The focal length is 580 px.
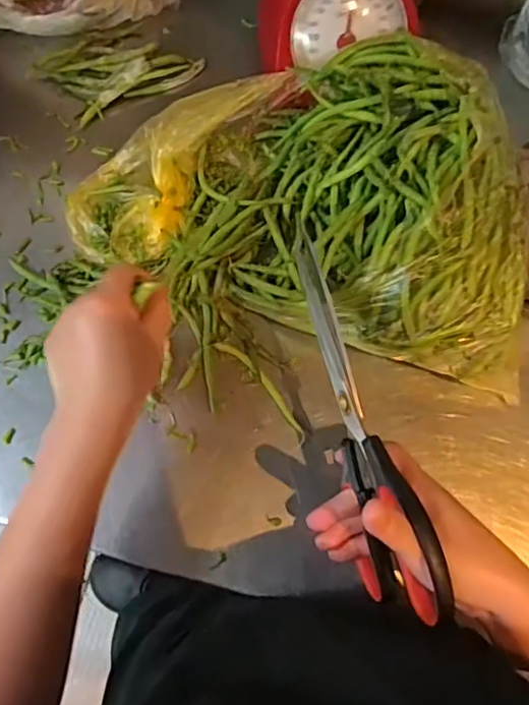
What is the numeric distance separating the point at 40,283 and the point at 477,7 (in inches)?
20.26

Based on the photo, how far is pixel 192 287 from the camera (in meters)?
0.47

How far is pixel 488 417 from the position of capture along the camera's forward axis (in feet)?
1.56

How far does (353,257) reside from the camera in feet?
1.38

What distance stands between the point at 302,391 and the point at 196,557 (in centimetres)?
14.6

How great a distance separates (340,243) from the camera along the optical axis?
0.43m

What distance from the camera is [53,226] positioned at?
0.50m

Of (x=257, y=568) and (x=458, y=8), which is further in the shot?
(x=458, y=8)

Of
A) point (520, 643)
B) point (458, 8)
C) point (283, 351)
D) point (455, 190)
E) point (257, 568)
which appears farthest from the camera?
point (458, 8)

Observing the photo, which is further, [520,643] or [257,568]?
[257,568]

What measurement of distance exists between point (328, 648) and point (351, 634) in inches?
0.69

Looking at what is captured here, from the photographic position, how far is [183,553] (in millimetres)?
425

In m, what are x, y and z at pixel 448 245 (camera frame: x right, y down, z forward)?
(0.125, -0.074, 0.390)

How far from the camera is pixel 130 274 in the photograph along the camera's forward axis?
368 millimetres

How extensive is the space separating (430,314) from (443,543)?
0.16 metres

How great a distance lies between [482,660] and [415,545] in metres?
0.07

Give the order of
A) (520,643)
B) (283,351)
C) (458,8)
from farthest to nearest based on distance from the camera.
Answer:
1. (458,8)
2. (283,351)
3. (520,643)

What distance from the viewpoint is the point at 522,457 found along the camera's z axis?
1.531 ft

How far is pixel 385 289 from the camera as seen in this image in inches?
16.15

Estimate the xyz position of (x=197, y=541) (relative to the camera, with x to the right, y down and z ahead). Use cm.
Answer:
(-4.8, 13.4, 42.7)

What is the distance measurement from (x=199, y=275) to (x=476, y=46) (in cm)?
40.9

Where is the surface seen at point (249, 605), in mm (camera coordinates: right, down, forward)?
(-10, 166, 397)

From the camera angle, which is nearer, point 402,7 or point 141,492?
point 141,492
